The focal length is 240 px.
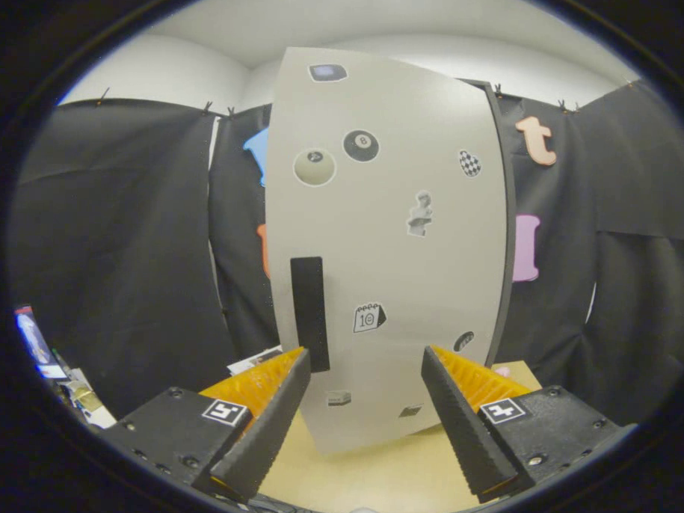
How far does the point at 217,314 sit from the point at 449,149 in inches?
45.27

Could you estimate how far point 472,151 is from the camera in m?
0.296

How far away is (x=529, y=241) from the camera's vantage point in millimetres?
752

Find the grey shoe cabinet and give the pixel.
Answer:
(389, 284)

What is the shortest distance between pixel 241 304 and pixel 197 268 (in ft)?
0.960

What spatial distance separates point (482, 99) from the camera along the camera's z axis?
0.286 metres

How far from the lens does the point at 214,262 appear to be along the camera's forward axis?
1053mm

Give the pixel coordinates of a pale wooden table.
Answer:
(389,470)

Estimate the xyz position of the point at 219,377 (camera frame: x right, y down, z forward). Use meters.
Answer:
(-0.631, 0.689, 0.943)

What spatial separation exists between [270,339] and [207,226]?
67.6 centimetres

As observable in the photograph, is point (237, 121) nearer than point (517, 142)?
No

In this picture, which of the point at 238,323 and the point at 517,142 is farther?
the point at 238,323

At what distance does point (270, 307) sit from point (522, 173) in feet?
4.239

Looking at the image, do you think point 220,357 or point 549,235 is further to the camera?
point 220,357

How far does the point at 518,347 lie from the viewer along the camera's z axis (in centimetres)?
81.3

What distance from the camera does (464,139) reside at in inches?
11.36

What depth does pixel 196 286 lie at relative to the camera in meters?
0.926

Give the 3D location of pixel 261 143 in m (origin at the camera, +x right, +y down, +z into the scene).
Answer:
(-0.387, -0.602, 0.961)

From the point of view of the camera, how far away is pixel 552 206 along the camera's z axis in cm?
68.8

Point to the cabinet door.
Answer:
[389, 246]
